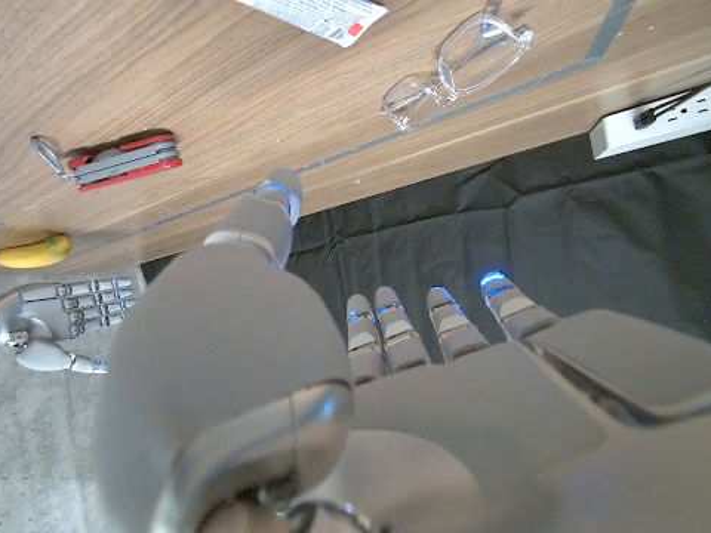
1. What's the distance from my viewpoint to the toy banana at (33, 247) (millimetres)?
The camera is 539 millimetres from the toy banana at (33, 247).
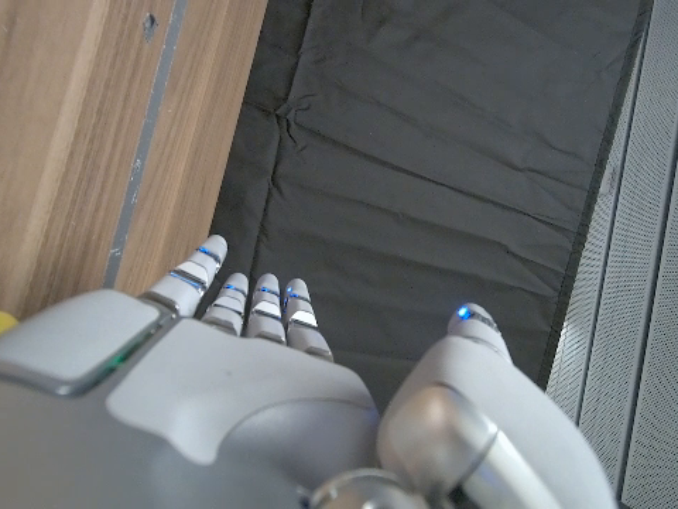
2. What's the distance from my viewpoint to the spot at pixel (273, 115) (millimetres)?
The camera is 601 millimetres from the spot at pixel (273, 115).
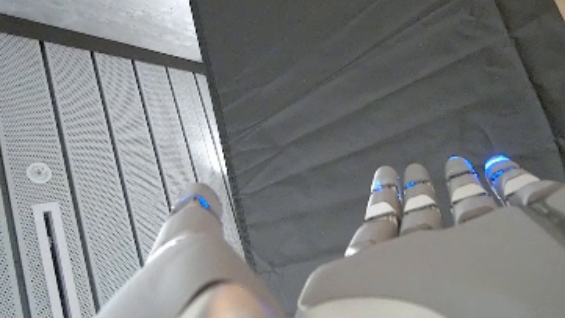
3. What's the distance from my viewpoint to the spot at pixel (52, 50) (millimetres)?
The camera is 1552 millimetres from the spot at pixel (52, 50).
